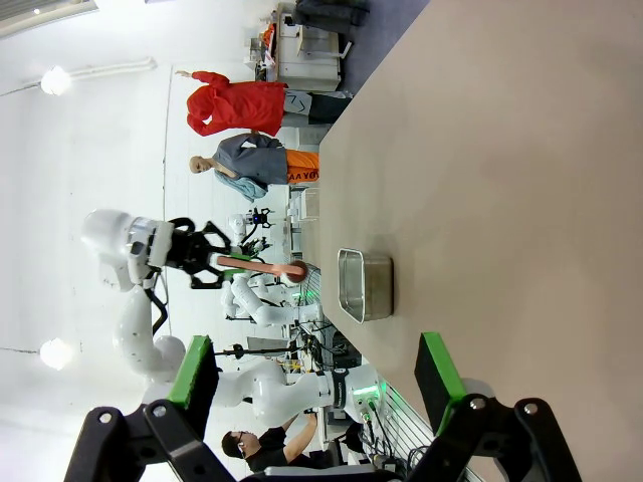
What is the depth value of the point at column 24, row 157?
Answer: Roughly 140.9 in.
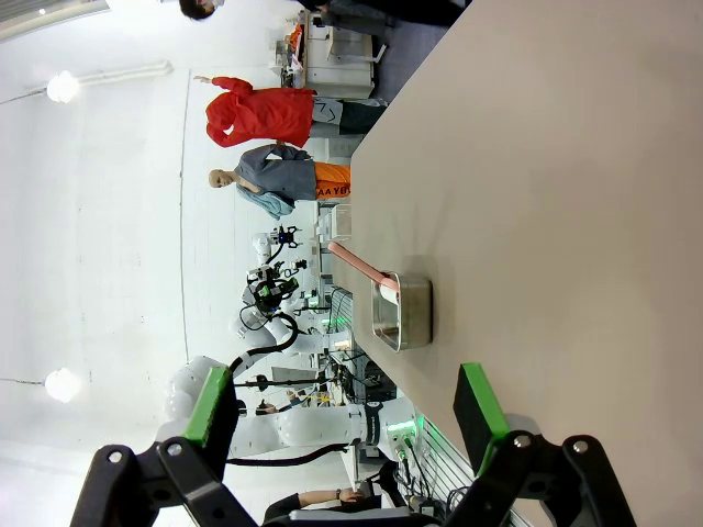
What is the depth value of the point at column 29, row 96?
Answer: Roughly 138.7 in.
